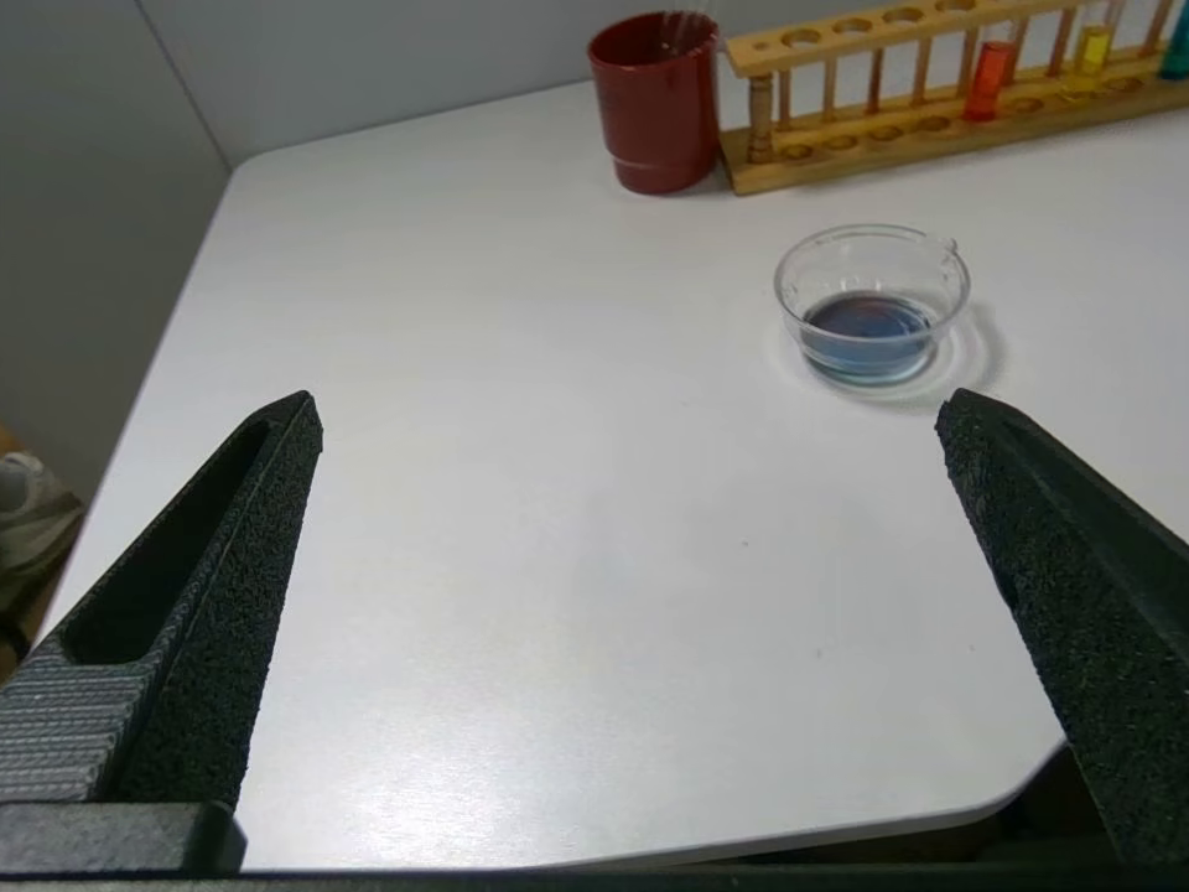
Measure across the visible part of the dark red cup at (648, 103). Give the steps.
True size: about 7.5 cm
Opposite edges: (600, 103), (716, 103)
Size in the image = 716 - 600 = 116 px
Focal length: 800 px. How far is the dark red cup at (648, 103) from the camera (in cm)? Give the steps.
Depth = focal length * true size / size in the image = 800 * 7.5 / 116 = 51.7 cm
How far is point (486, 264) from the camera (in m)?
0.515
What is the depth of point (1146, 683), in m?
0.077
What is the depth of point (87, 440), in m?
0.977
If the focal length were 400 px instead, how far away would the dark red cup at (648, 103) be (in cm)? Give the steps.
Depth = focal length * true size / size in the image = 400 * 7.5 / 116 = 25.9 cm
